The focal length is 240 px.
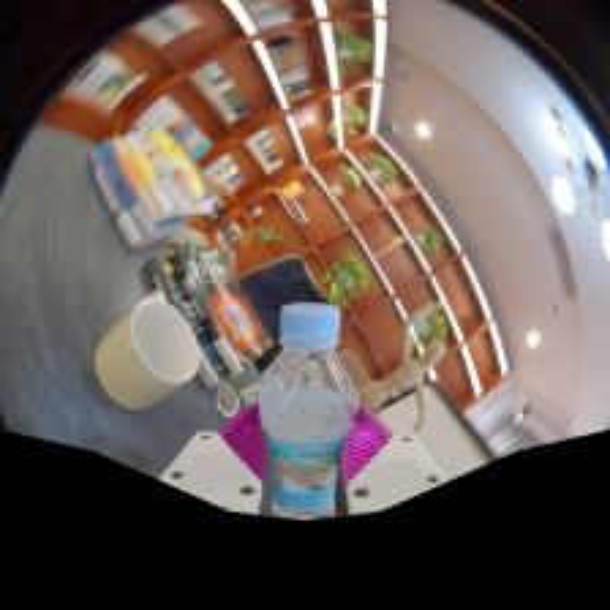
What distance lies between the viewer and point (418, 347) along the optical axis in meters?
2.197

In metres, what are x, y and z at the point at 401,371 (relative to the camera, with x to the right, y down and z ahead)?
(0.145, 0.104, 0.333)

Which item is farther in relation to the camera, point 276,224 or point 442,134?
point 276,224

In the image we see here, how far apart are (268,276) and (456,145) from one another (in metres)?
1.904

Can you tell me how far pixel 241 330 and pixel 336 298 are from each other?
1815 millimetres

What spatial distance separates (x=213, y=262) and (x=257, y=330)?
158 millimetres

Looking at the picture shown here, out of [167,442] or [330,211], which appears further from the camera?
[330,211]

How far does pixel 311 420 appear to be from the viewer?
0.094m

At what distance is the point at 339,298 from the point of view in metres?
2.170

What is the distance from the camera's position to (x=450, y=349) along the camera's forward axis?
217.5cm

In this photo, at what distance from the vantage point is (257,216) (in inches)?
95.04

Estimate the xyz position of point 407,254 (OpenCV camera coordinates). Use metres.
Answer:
(1.039, -0.507, 2.273)

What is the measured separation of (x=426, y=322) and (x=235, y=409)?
2224 mm

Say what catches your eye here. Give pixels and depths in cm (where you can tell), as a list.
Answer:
- cream cup (151,352): 21.2 cm
- clear plastic water bottle (309,409)

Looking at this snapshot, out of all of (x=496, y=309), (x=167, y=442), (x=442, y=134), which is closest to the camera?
(x=167, y=442)

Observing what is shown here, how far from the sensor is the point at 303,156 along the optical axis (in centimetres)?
199.7

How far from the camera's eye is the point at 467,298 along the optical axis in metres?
2.215

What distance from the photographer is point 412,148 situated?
75.06 inches
